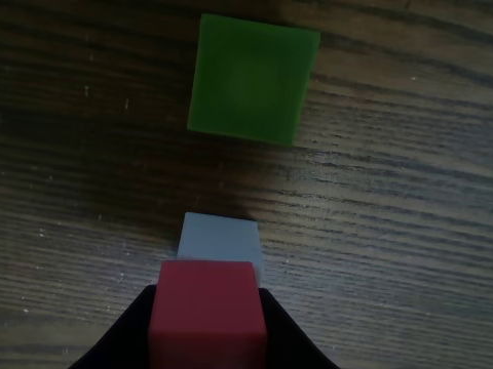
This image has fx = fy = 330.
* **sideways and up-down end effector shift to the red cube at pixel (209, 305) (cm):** right by 0.2, then up by 1.5
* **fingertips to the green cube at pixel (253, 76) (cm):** right by 1.1, then up by 6.4, then forward by 0.8
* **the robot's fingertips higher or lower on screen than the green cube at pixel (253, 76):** lower
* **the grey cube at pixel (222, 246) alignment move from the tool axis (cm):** right by 0.5, then up by 1.0
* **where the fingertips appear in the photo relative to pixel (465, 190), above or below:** below
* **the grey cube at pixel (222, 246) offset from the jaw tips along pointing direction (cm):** 1.6
